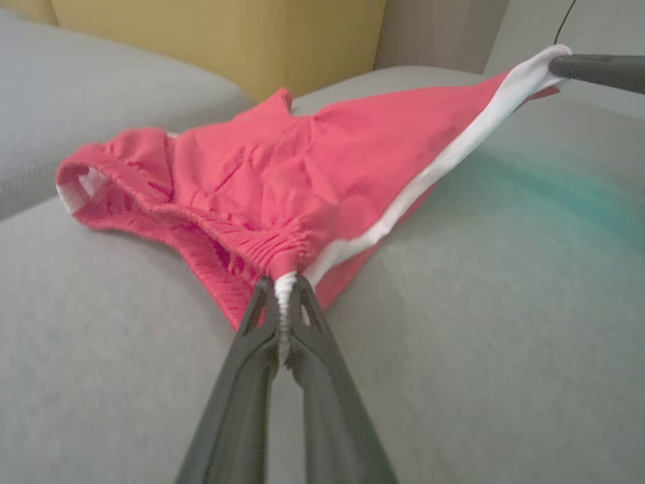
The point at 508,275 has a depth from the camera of 20.5cm.
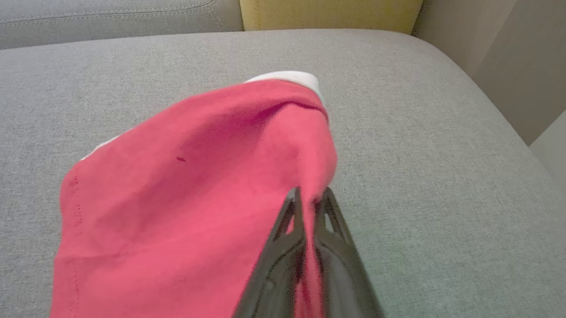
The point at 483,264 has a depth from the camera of 21.0cm.
